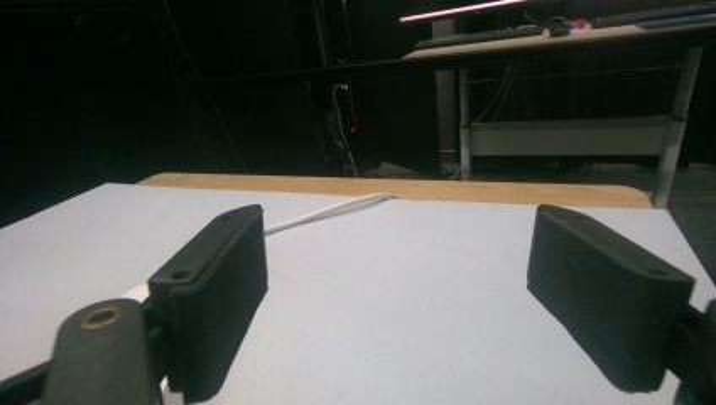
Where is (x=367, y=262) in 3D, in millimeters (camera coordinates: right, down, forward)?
(9, 54, 329)

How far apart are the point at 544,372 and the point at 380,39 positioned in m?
1.981

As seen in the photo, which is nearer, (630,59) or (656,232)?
(656,232)

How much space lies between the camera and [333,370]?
0.228 m

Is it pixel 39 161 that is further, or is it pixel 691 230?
pixel 691 230

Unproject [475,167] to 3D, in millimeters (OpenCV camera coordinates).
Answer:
(620, -181, 1932)

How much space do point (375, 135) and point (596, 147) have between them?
117.6 cm

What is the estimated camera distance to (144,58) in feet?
3.787

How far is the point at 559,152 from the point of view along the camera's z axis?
1595mm

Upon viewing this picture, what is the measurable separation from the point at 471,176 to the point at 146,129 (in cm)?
148.6

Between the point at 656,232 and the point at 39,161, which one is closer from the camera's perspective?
the point at 656,232

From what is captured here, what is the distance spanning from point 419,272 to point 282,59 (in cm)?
142.6

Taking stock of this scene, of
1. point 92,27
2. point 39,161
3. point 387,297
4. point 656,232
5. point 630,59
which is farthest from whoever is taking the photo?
point 630,59

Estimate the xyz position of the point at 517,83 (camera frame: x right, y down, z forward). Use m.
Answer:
(0.840, -0.624, 1.920)

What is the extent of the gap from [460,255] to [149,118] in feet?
3.937

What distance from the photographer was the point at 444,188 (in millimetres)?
483

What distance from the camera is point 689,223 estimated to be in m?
1.465

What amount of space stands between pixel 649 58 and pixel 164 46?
203.4 cm

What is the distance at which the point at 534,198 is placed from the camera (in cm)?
41.6

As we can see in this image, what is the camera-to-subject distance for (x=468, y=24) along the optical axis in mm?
1626

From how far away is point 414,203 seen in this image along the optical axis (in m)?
0.423

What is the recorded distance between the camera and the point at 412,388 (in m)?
0.208

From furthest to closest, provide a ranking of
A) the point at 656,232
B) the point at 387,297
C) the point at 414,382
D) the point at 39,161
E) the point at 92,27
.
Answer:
1. the point at 92,27
2. the point at 39,161
3. the point at 656,232
4. the point at 387,297
5. the point at 414,382
